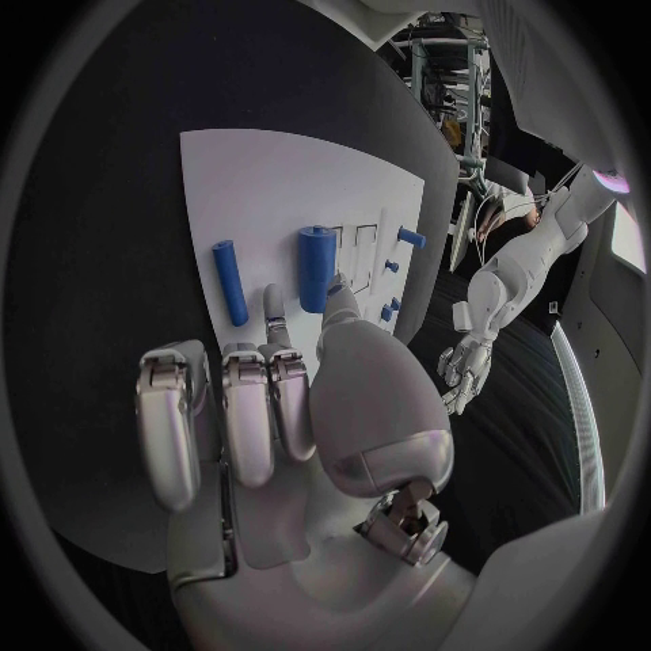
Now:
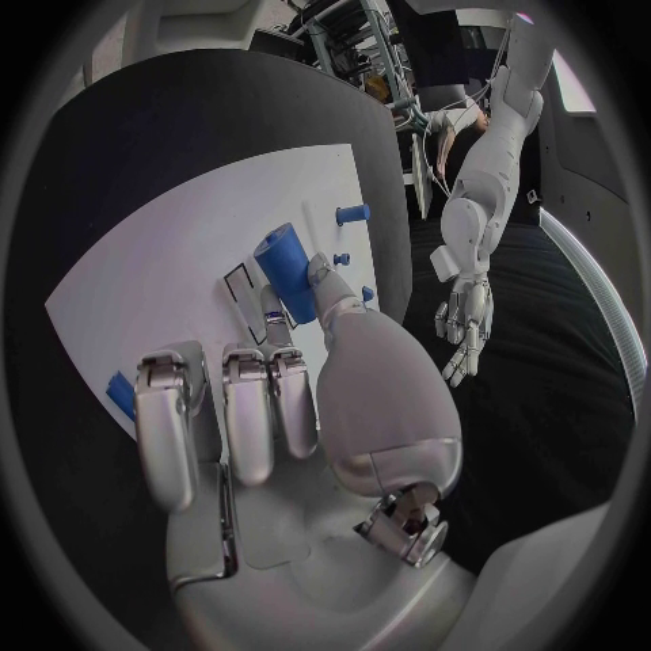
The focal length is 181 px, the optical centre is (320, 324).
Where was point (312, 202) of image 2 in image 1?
[388, 211]
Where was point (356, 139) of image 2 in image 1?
[428, 178]
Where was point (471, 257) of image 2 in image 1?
[484, 322]
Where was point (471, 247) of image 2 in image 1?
[486, 314]
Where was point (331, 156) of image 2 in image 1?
[409, 183]
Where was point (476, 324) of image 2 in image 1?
[472, 376]
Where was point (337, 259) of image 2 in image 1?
[388, 264]
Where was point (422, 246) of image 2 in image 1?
[440, 294]
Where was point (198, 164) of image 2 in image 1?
[336, 133]
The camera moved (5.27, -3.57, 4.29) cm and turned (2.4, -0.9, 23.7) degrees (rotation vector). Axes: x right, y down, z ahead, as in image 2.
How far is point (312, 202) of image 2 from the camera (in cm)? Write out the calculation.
Match in image 1: (388, 211)
Lens distortion: too large to triangulate
Depth by eye ≈ 19.7 cm
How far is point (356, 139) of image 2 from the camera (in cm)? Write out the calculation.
Match in image 1: (428, 178)
Lens distortion: too large to triangulate
Depth by eye ≈ 27.4 cm
